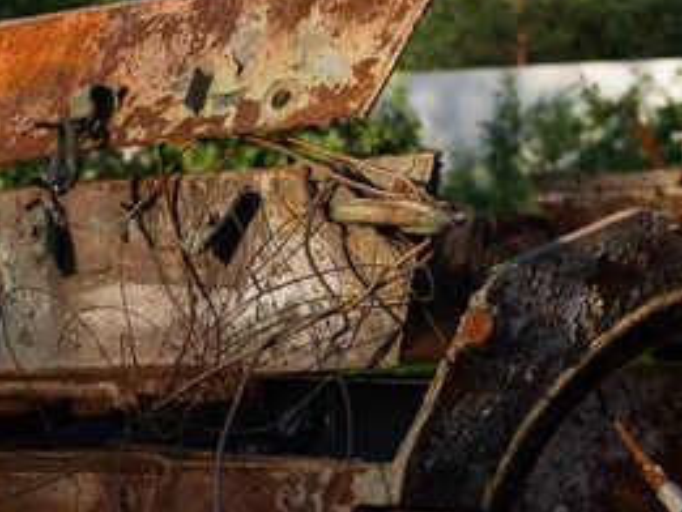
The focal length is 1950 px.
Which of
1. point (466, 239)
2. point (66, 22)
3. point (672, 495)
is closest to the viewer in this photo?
point (672, 495)

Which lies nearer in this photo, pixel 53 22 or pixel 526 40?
pixel 53 22

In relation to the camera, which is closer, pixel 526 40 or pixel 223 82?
pixel 223 82

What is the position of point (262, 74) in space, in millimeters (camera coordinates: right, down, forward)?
(-170, -392, 4229)

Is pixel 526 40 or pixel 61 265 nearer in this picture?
pixel 61 265

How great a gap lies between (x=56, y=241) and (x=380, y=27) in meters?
0.87

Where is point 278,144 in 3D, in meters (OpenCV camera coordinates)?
(-0.13, -0.23, 4.06)

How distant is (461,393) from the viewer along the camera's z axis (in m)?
3.87

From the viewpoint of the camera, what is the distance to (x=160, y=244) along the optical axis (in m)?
4.20

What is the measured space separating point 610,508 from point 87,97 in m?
2.68

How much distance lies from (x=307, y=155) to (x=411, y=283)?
37cm

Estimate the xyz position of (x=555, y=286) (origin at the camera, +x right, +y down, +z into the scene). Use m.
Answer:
(0.43, 0.06, 3.94)

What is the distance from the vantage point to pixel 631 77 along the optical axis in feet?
65.8

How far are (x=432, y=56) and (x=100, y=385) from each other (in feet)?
88.7

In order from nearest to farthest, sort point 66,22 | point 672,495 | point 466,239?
1. point 672,495
2. point 66,22
3. point 466,239

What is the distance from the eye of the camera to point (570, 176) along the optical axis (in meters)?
6.76

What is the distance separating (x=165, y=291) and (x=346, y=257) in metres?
0.44

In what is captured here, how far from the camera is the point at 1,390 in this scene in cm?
441

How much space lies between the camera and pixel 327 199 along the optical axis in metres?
4.00

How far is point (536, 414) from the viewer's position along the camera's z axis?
3.95 m

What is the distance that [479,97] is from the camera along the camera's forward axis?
2093 centimetres

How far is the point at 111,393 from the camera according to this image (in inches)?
169

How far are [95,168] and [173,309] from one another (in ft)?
24.2
